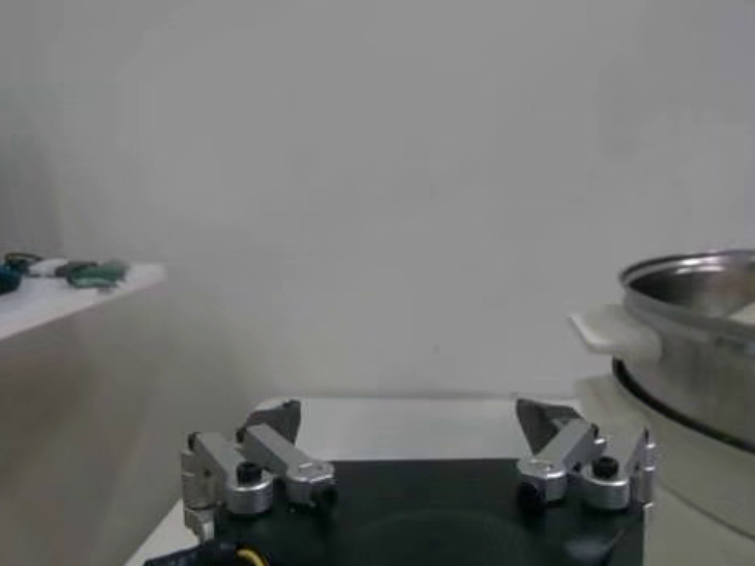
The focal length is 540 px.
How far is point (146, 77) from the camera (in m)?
0.721
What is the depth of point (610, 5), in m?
0.622
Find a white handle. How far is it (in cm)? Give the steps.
Pixel: (615, 336)
Endpoints: (569, 318), (661, 343)
Apparent span = sqrt((661 - 569)**2 + (343 - 318)**2) = 95 px
Physical span ~ 7.0 cm
Distance from the camera = focal length * physical span / apparent span = 540 * 7.0 / 95 = 39.8 cm
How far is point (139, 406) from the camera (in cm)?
82.0
